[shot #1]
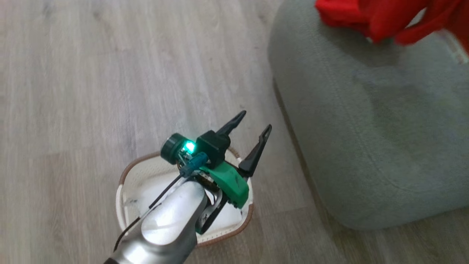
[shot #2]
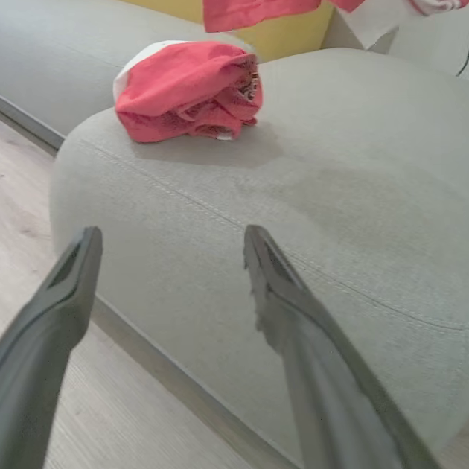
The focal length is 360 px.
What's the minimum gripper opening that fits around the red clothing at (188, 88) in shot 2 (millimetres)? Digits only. 109
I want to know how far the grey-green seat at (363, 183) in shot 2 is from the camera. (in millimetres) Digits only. 407
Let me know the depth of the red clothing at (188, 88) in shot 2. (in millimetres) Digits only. 388
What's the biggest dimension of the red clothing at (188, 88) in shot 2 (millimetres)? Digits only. 178
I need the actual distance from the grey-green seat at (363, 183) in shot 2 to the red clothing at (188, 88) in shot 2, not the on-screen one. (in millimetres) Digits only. 223
